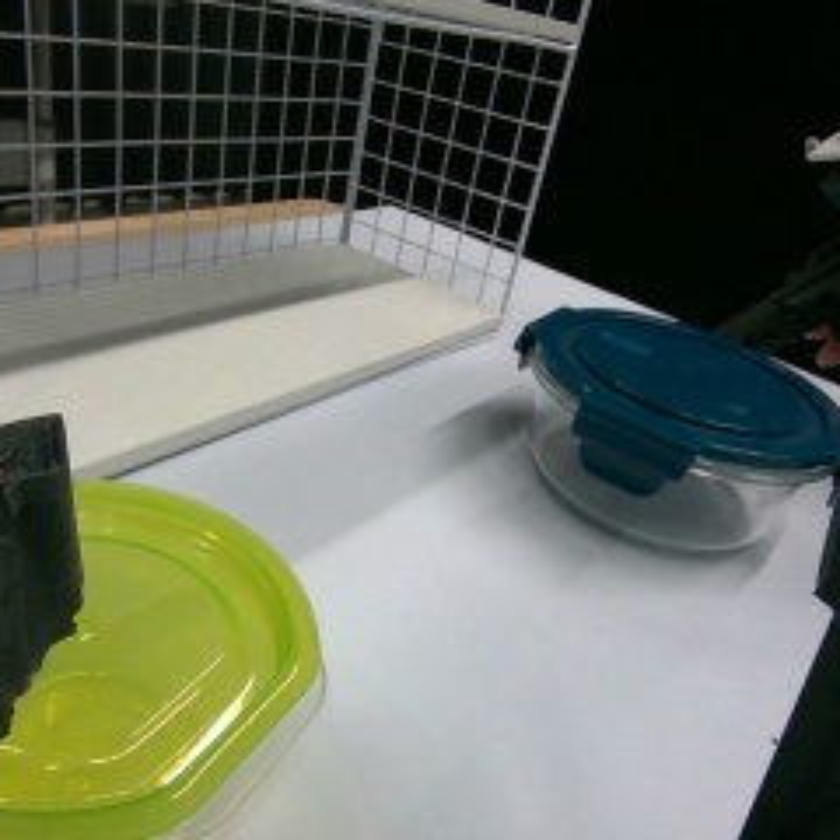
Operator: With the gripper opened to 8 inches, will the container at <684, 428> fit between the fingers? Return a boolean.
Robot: true
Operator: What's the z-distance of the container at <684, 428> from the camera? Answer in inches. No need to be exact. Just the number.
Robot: 12
